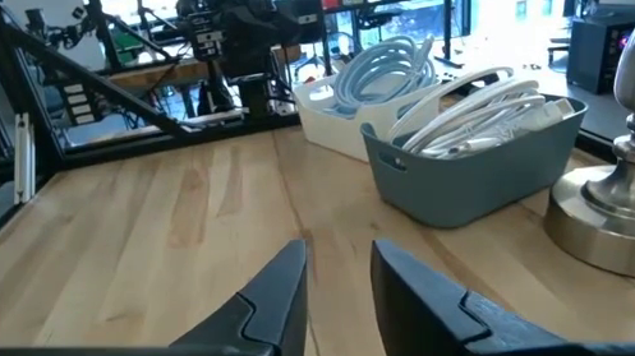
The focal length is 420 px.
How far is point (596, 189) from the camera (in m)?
0.336
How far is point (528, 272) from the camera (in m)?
0.321
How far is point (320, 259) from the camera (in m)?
0.376
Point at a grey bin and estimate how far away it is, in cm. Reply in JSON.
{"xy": [445, 192], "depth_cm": 36.0}
